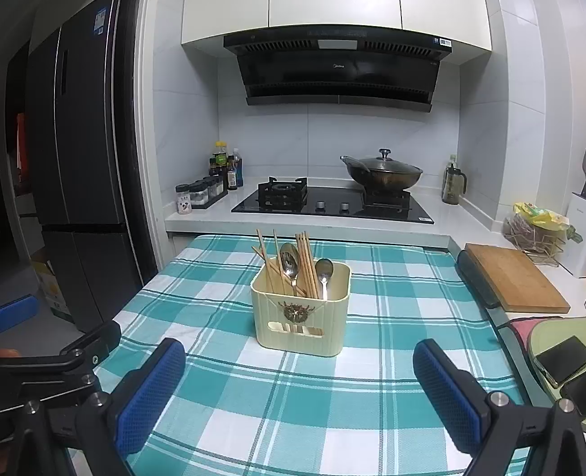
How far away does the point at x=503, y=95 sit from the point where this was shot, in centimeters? It's about 69.3 cm away.
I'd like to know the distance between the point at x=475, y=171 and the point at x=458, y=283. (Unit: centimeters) About 66.5 cm apart.
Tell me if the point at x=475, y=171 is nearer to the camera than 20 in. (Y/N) N
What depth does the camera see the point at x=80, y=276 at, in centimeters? Its depth is about 115.4 cm.
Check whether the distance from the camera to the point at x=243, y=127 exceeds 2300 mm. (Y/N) N
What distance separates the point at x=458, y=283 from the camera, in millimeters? Estimated at 651 mm.
